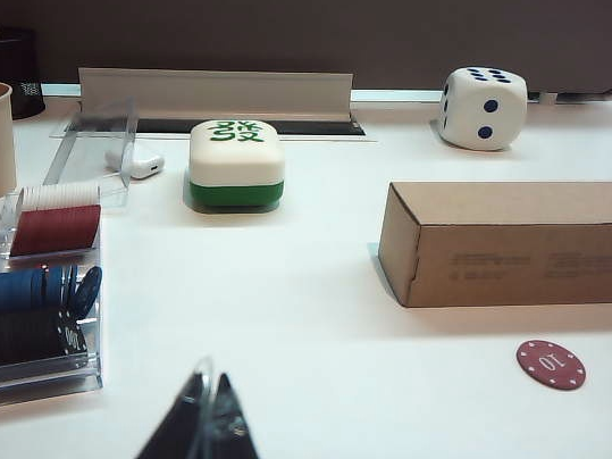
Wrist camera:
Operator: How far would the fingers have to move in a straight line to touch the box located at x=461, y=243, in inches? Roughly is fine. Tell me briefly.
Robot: The box located at x=461, y=243 is 11 in away.
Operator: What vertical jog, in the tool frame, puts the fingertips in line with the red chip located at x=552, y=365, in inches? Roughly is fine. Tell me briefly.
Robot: It's 7 in down.
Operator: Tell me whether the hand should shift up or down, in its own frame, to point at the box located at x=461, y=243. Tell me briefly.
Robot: Go down.
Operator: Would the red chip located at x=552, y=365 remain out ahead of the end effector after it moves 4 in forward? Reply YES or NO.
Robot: YES.
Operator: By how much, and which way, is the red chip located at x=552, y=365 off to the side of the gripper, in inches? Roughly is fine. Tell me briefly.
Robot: For the red chip located at x=552, y=365: 7 in right.
